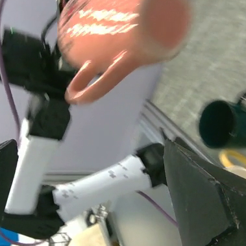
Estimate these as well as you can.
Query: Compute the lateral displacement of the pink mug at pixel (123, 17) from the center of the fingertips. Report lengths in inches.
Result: right: 0.7 in
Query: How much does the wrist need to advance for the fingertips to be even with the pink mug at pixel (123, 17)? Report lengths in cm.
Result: 5.4 cm
